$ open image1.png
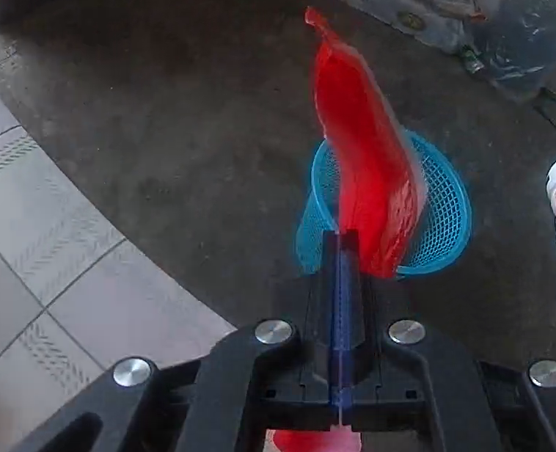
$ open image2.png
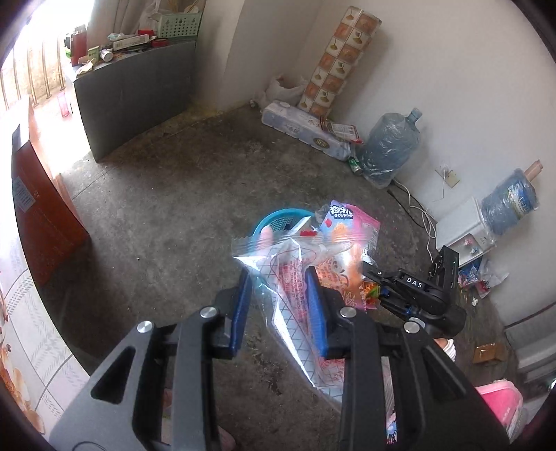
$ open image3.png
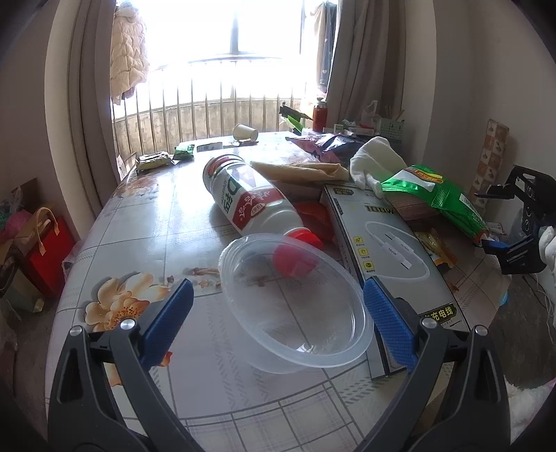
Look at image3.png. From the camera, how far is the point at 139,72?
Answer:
112.3 cm
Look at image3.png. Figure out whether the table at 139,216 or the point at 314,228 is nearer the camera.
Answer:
The point at 314,228
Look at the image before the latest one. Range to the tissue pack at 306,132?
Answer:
103.3 cm
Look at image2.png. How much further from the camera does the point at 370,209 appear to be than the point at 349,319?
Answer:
90.7 cm
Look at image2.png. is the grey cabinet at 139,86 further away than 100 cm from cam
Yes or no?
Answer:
No
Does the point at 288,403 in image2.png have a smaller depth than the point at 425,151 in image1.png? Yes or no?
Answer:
Yes
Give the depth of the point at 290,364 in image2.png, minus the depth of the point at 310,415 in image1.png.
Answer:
45.7 cm
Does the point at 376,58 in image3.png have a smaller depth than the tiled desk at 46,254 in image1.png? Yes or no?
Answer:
No
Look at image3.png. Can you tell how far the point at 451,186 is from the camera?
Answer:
18.2 cm
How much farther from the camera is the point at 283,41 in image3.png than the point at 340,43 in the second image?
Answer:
95.1 cm
